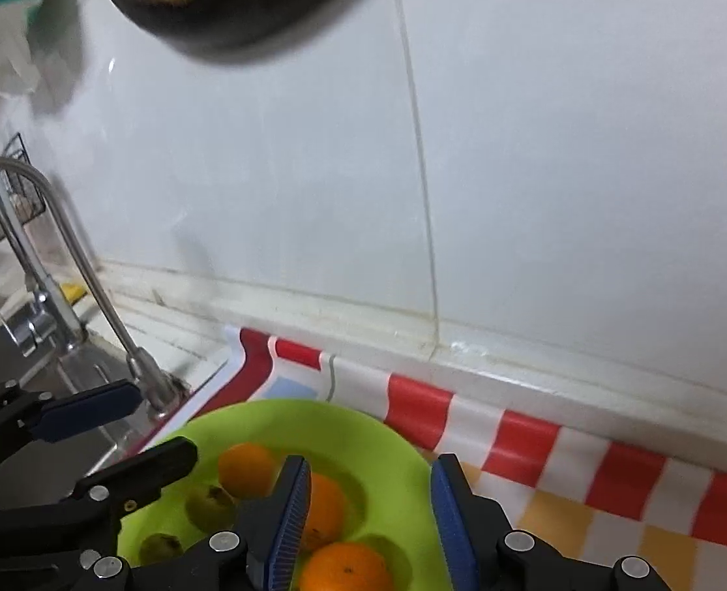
How far is the spot at (201, 490) from where the picture was taken in millimeters? A rough figure will do. About 186 mm
What's the distance from my viewpoint to the spot at (94, 417) in millimeters? A rough figure will do. About 143 mm
Tell me the distance from the viewpoint to the spot at (686, 296). I need it in millimeters. A rough figure will do. About 136 mm
